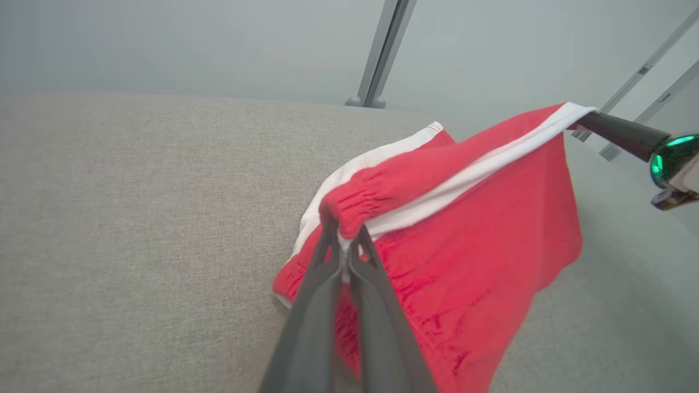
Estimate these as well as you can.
| further back: point (189, 303) or point (404, 64) | point (404, 64) |
| further back: point (491, 83) or point (151, 345) | point (491, 83) |
| further back: point (542, 305) or point (426, 65) | point (426, 65) |
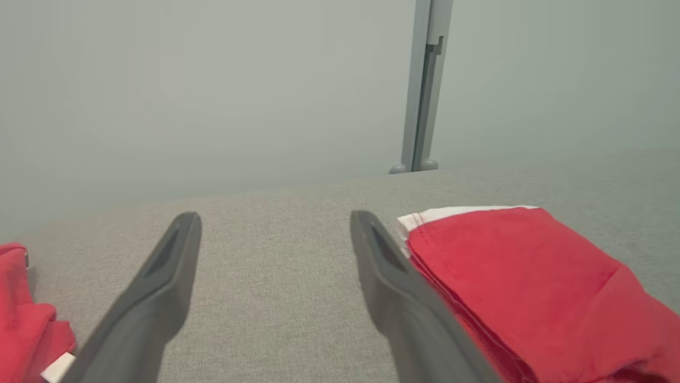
| further back: point (222, 339) or point (306, 115) | point (306, 115) |
| further back: point (104, 135) or point (306, 216) | point (104, 135) |
| further back: point (126, 154) or point (657, 300) | point (126, 154) |
